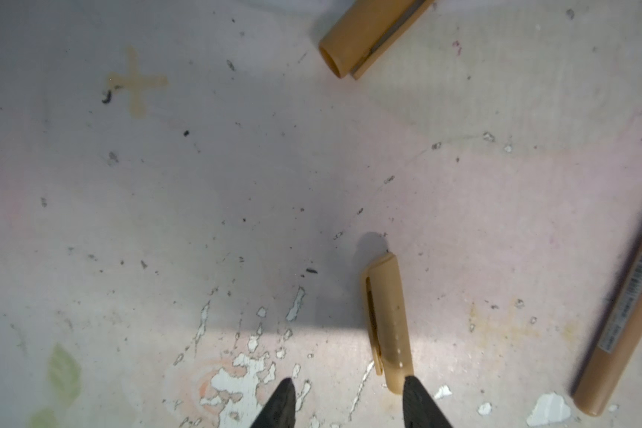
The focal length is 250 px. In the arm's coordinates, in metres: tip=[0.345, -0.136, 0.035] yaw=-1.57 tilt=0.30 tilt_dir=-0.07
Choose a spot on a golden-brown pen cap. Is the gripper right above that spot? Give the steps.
Golden-brown pen cap: pixel (386, 321)
Going straight down, the gripper lands at: (348, 348)
Error right in the picture ≈ 0.016 m
Error up in the picture ≈ 0.016 m
Picture right, in the arm's axes = (cos(yaw), sin(yaw)) = (cos(-1.57), sin(-1.57)) = (0.001, -1.000)
Picture up, in the arm's axes = (-sin(yaw), cos(yaw)) = (1.000, 0.001)
Move = error right × picture right + error up × picture up = 0.016 × (0.001, -1.000) + 0.016 × (1.000, 0.001) = (0.016, -0.016) m
Target = tip + move = (0.345, -0.136) + (0.016, -0.016) = (0.361, -0.152) m
Distance to move = √(0.016² + (-0.016)²) = 0.023 m
Lined up (within 0.02 m)? 0.023 ≥ 0.02, so no
